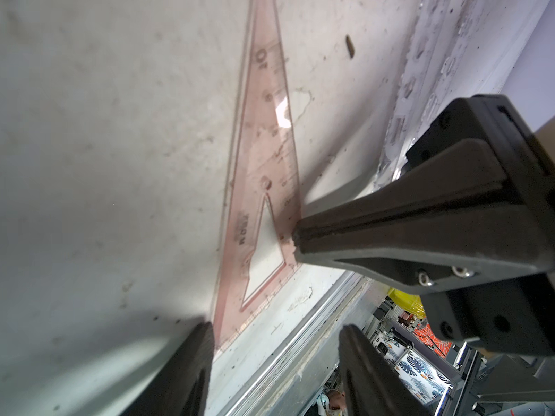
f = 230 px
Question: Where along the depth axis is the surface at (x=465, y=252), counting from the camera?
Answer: 0.079 m

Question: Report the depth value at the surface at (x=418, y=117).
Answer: 0.164 m

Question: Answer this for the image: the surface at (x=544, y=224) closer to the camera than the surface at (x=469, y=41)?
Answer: Yes

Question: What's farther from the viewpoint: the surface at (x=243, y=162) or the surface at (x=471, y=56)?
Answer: The surface at (x=471, y=56)

